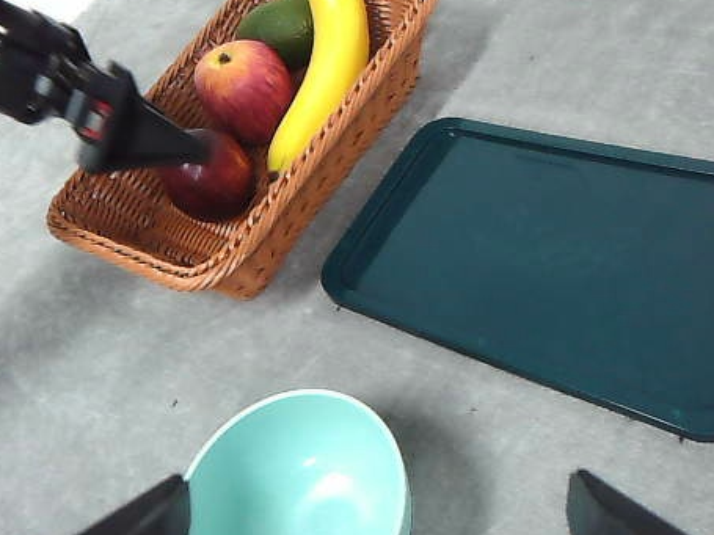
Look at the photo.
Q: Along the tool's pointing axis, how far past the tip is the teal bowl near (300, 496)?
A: approx. 21.9 cm
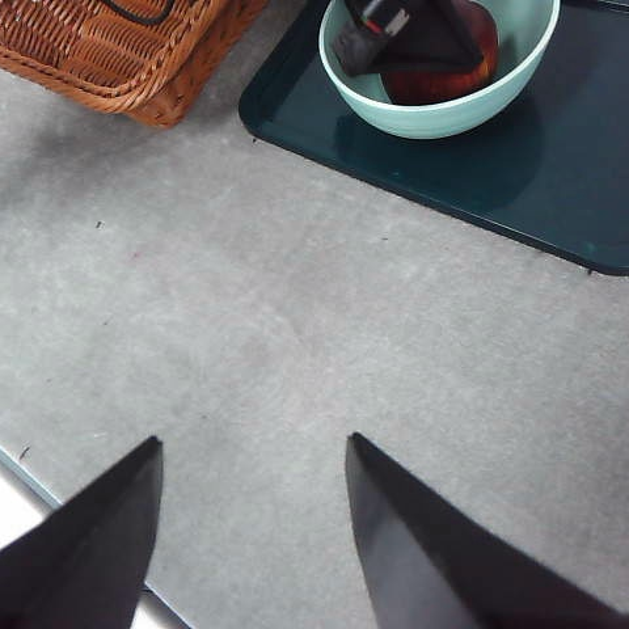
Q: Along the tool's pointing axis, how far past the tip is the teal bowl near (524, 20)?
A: approx. 24.6 cm
